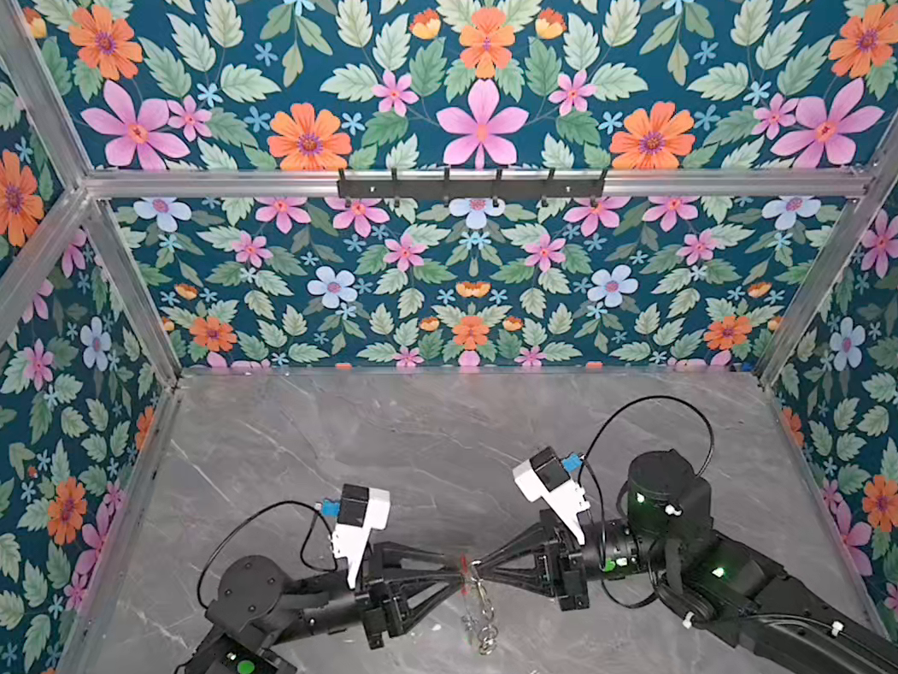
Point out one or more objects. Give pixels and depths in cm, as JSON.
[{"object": "black hook rail", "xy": [550, 187], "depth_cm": 93.8}]
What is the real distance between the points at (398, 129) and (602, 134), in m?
0.296
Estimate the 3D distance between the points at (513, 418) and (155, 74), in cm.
76.1
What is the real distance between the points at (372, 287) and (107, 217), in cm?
43.6
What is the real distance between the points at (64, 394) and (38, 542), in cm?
22.1
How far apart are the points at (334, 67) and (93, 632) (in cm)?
87.3
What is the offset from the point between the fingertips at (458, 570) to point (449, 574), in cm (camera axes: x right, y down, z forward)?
-1.0, -0.1, -2.1
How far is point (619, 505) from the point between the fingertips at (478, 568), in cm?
15.5
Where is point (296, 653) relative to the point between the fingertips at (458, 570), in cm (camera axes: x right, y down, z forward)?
-22.1, 17.8, 26.1
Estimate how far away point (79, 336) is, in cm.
98.6
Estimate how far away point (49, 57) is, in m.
0.824
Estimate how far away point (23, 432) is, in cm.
87.4
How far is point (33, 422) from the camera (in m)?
0.880
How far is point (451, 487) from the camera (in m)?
1.068
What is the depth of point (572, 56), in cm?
82.5
